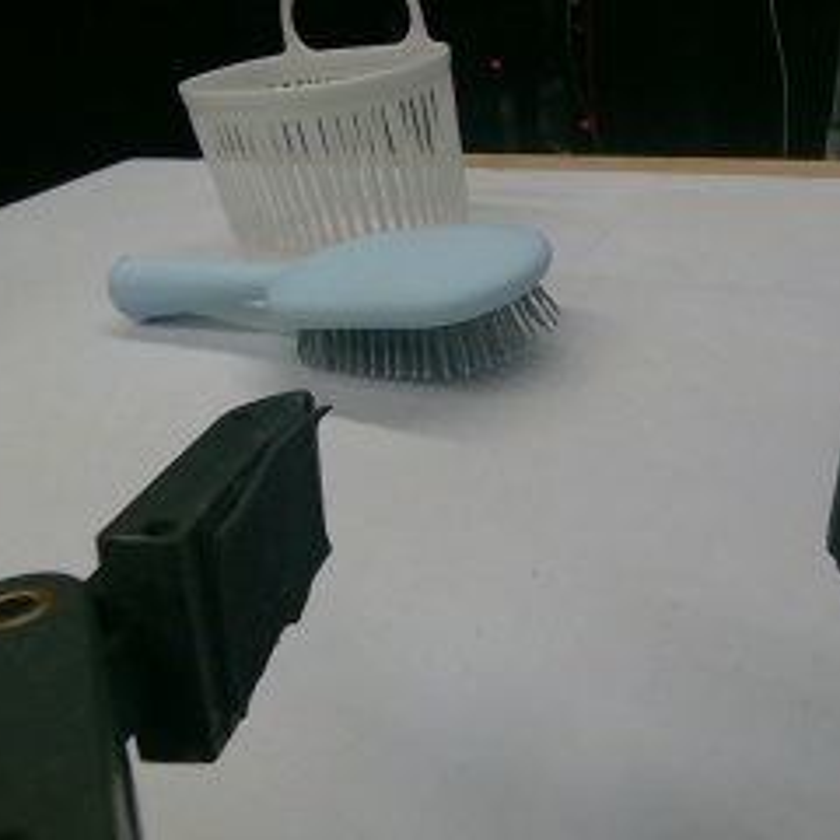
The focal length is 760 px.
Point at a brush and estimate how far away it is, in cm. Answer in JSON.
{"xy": [411, 306], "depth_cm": 25.1}
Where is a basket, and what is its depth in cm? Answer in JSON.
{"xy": [323, 124], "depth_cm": 31.6}
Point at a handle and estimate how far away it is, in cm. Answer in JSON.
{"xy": [159, 288], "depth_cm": 34.0}
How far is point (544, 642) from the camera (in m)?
0.177
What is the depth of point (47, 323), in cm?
38.1
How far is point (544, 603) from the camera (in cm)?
18.7
